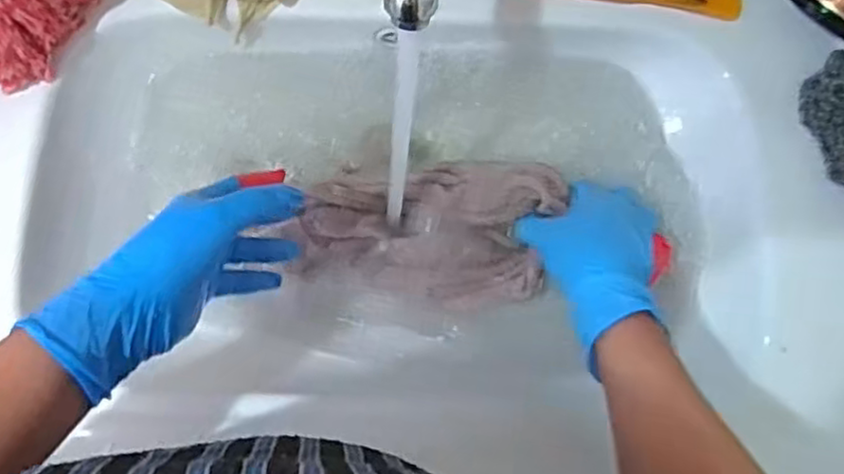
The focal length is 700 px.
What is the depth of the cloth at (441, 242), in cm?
56.1
